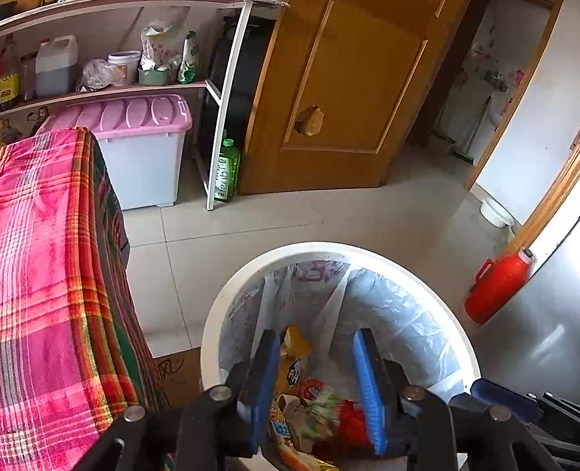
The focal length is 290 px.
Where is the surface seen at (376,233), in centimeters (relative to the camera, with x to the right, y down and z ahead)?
(36.2, -1.1, 119.1)

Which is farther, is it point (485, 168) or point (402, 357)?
point (485, 168)

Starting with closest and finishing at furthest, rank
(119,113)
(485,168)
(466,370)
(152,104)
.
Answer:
(466,370), (119,113), (152,104), (485,168)

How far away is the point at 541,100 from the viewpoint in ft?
4.376

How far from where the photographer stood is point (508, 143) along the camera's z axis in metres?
1.670

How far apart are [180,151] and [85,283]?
0.796 meters

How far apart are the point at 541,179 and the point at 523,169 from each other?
16.5cm

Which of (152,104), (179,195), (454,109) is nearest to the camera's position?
(152,104)

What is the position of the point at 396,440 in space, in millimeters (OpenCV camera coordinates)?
(26, 52, 58)

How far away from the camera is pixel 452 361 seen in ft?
0.761

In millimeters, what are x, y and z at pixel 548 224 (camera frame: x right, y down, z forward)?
(890, -66, 718)

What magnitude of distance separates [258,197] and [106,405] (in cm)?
108.3

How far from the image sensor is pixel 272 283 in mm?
261

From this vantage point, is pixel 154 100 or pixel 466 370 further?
pixel 154 100

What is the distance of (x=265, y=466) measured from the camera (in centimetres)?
12.6

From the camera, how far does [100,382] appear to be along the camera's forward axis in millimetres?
106

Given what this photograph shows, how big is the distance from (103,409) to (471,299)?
1.130 metres

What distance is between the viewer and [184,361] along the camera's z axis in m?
0.409

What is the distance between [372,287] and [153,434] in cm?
27.1

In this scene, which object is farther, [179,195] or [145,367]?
[179,195]

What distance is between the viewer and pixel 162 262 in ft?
2.634

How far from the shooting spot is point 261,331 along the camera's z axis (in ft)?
0.886

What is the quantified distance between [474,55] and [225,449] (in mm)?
3330
